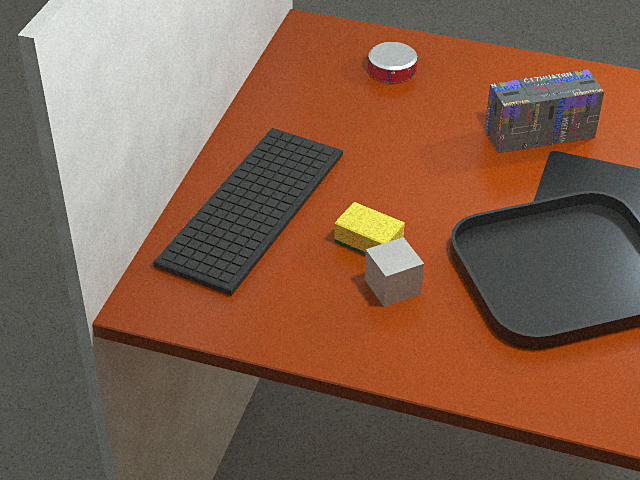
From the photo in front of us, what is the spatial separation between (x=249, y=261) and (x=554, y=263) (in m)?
0.44

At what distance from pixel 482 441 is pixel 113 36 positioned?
4.354ft

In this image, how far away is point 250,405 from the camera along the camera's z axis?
255.2cm

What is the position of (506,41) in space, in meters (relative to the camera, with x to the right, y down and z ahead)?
(0.563, -0.599, 3.589)

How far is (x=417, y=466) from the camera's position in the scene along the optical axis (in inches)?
95.91

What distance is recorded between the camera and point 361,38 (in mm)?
2170

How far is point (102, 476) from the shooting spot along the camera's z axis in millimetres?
2416

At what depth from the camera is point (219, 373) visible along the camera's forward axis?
2299 mm

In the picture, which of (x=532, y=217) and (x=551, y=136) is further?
(x=551, y=136)

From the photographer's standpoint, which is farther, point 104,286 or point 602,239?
point 602,239

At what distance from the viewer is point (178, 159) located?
6.024ft

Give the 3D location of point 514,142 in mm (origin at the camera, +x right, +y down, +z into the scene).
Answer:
(314, -157, 1917)

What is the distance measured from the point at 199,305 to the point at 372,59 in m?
0.62

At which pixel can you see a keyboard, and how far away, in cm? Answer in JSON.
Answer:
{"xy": [248, 211], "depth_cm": 179.2}

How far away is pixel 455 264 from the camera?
1729mm

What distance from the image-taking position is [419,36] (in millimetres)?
2175

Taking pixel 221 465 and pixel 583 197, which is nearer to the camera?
pixel 583 197

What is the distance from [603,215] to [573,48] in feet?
6.12

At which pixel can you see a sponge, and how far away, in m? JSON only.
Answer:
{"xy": [366, 228], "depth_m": 1.730}
